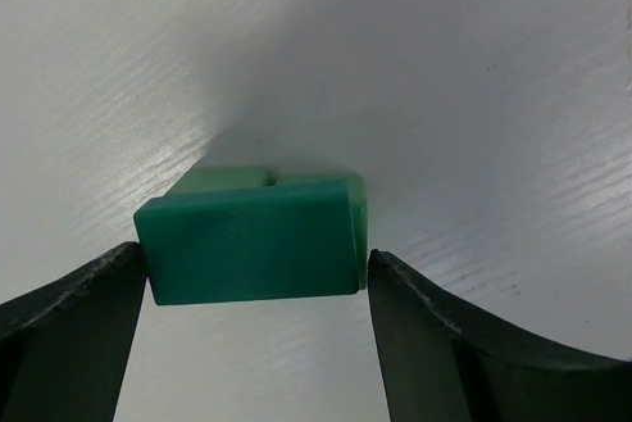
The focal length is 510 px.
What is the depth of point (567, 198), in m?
0.168
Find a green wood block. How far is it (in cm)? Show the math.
Position in the image: (278, 241)
Edge pixels: (145, 253), (355, 235)
Span in the image = √((355 - 145)² + (253 - 235)²) = 211 px
Real span ≈ 5.8 cm
Distance = focal length × real span / span in the image = 510 × 5.8 / 211 = 14.0 cm
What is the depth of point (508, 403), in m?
0.060
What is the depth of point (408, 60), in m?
0.160
